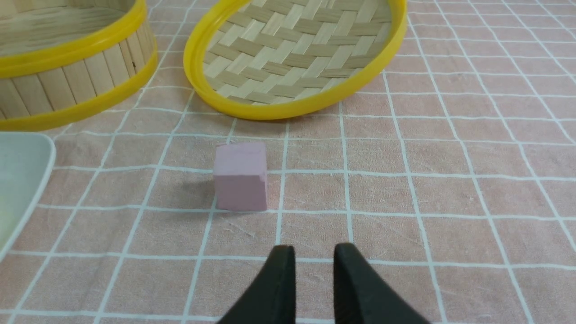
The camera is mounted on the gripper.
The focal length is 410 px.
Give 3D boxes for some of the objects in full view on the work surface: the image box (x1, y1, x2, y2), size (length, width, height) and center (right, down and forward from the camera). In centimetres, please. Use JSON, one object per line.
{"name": "pink cube", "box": [213, 143, 268, 212], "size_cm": [3.5, 3.2, 3.5], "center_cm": [-3.1, 1.2, 28.5]}

